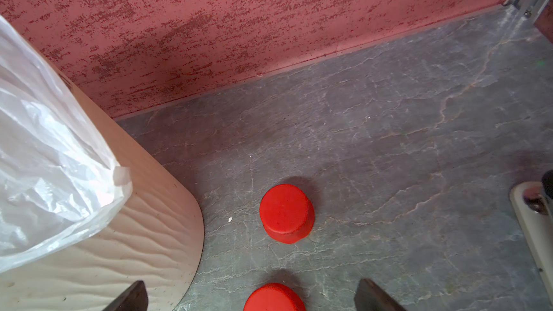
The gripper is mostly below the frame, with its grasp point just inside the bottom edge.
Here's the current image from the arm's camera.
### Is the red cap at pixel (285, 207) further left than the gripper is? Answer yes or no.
no

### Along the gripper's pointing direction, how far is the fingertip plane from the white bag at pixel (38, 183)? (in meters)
Around 0.034 m forward.

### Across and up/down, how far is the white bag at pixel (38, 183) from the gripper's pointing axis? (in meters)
Move the gripper 0.110 m left and 0.033 m up.

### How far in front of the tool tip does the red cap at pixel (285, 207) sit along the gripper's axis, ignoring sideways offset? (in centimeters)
Looks like 16.4 cm.

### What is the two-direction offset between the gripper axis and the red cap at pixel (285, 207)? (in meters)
The in-plane displacement from the gripper axis to the red cap at pixel (285, 207) amounts to 0.045 m right and 0.072 m down.

